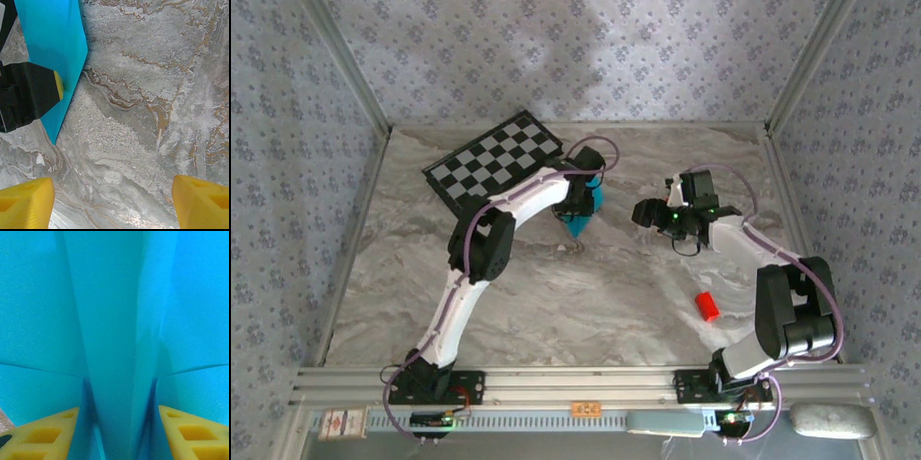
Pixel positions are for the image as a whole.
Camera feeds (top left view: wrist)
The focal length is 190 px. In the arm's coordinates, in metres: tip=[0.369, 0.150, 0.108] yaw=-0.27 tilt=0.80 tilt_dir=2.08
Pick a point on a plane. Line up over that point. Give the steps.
Plane: at (53, 47)
Going straight down, the gripper lands at: (172, 161)
Error right in the image ~ -0.143 m
Error up in the image ~ 0.140 m
Image right, in the arm's axes = (cos(yaw), sin(yaw)) = (cos(-0.27), sin(-0.27)) = (0.964, -0.267)
Image up, in the arm's axes = (-sin(yaw), cos(yaw)) = (0.267, 0.964)
Move = error right * image right + error up * image up = -0.143 * (0.964, -0.267) + 0.140 * (0.267, 0.964) = (-0.100, 0.173) m
Goal = tip + move = (0.369, 0.150) + (-0.100, 0.173) = (0.269, 0.323) m
Length of the move = sqrt((-0.100)**2 + 0.173**2) = 0.200 m
Lined up before moving (within 0.02 m)? 0.200 >= 0.02, so no
